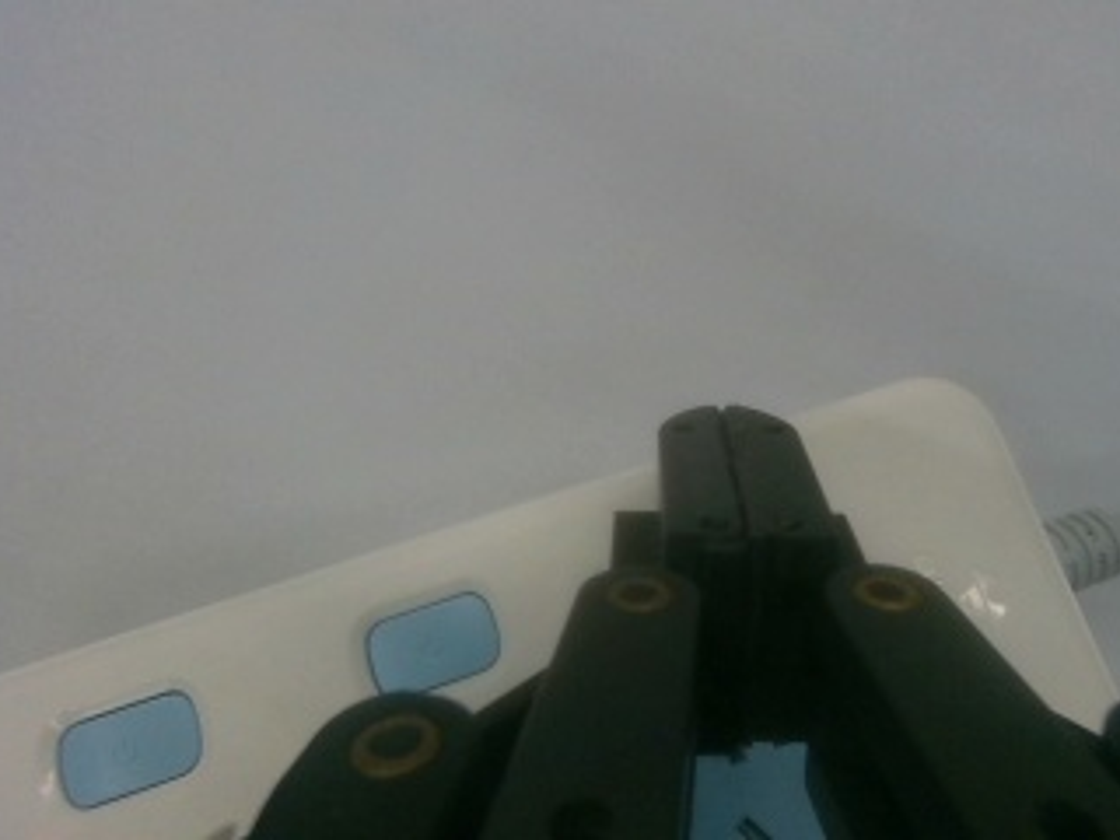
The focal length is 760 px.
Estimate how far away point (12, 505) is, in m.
0.139
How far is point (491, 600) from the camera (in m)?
0.111
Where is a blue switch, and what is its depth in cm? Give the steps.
Pixel: (127, 750)
Endpoints: (61, 772), (197, 727)
Span in the image = √((197 - 61)² + (772 - 727)²) = 143 px
Physical span ≈ 1.8 cm
Distance = focal length · physical span / span in the image = 760 · 1.8 / 143 = 9.6 cm
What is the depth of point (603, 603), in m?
0.071
